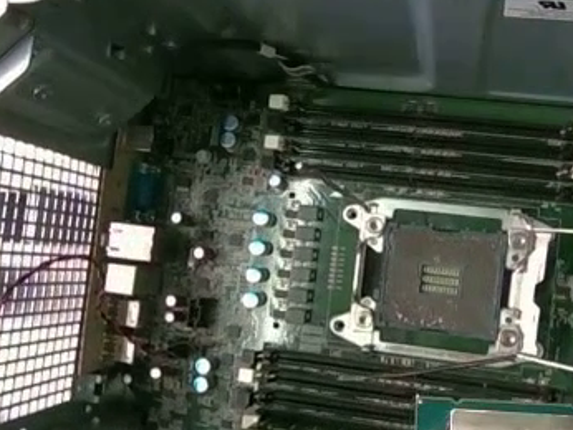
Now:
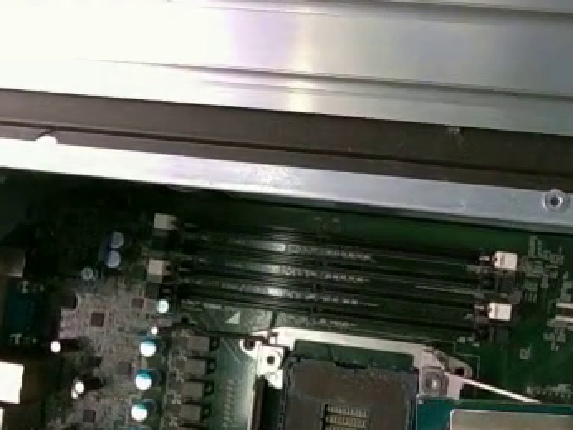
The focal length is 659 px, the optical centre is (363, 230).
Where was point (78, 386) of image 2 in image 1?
[197, 253]
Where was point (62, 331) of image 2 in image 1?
[177, 208]
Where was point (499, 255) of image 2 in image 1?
out of view
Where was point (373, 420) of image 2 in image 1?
[466, 279]
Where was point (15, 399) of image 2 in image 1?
[147, 258]
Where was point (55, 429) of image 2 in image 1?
[174, 293]
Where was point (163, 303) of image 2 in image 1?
[274, 178]
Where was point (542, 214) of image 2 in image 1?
out of view
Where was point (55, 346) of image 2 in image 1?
[176, 217]
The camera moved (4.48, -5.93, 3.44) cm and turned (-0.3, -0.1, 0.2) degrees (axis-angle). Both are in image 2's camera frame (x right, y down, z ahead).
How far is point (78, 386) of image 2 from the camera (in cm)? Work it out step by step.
Same point in image 1: (197, 253)
Lens distortion: small
With the camera's turn undone = (197, 253) rotated by (0.3, 0.1, -0.2) degrees = (198, 250)
Shift in y = 250 - 386 = -136 px
Pixels from centre = 250 - 230 = 20 px
Depth = (focal length * move down - pixels from centre * move ahead) / shift = (659 * (-5.93) - 20 * 3.44) / (-136) = (-3907.87 - 68.8) / (-136) = -3976.67 / (-136) = 29.2 cm
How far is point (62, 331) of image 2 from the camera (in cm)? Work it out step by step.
Same point in image 1: (177, 208)
Lens distortion: small
With the camera's turn undone = (177, 208) rotated by (0.3, 0.1, -0.2) degrees = (178, 205)
Shift in y = 205 - 331 = -126 px
Pixels from centre = 205 - 230 = -25 px
Depth = (focal length * move down - pixels from centre * move ahead) / shift = (659 * (-5.93) - (-25) * 3.44) / (-126) = (-3907.87 - (-86)) / (-126) = -3821.87 / (-126) = 30.3 cm
